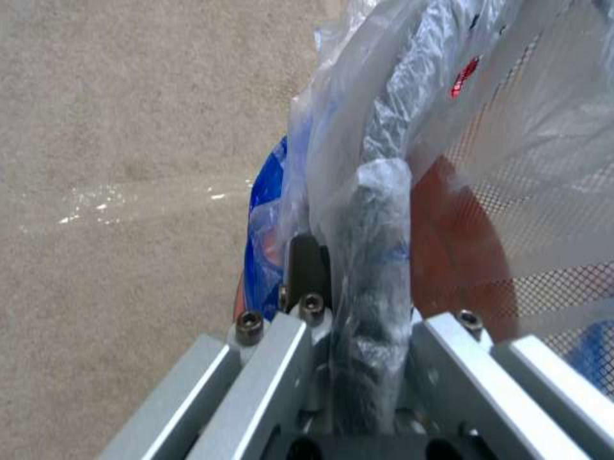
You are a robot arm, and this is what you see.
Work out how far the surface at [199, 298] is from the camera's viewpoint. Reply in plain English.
Measured from the camera, the surface at [199, 298] is 41.3 cm away.

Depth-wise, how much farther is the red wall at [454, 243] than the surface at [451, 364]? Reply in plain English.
Subtracting the depth of the surface at [451, 364] from that of the red wall at [454, 243] gives 15.3 cm.

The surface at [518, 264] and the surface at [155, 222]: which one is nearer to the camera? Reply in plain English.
Looking at the surface at [518, 264] and the surface at [155, 222], the camera sits closer to the surface at [518, 264].

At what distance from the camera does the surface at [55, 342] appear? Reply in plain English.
In camera coordinates, the surface at [55, 342] has a depth of 34.2 cm.

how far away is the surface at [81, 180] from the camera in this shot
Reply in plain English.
The z-distance from the camera to the surface at [81, 180] is 39.9 cm.

